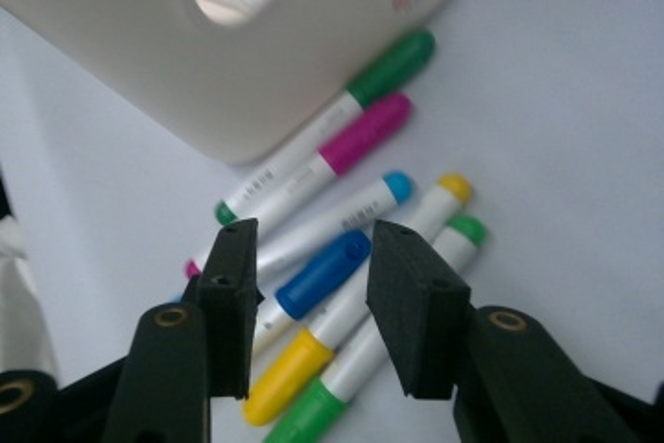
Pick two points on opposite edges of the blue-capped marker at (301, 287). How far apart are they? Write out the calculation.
Actual size ~ 1.5 cm
Edges: (293, 278), (317, 304)
Size in pixels = sqrt((317 - 293)**2 + (304 - 278)**2) = 35 px
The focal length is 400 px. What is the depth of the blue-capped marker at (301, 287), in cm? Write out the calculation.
Distance from the camera = focal length * actual size / size in pixels = 400 * 1.5 / 35 = 17.1 cm
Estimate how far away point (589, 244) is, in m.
0.15
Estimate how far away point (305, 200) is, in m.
0.20
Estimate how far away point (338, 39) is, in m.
0.17
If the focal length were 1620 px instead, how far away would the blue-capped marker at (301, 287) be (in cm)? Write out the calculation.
Distance from the camera = focal length * actual size / size in pixels = 1620 * 1.5 / 35 = 69.4 cm
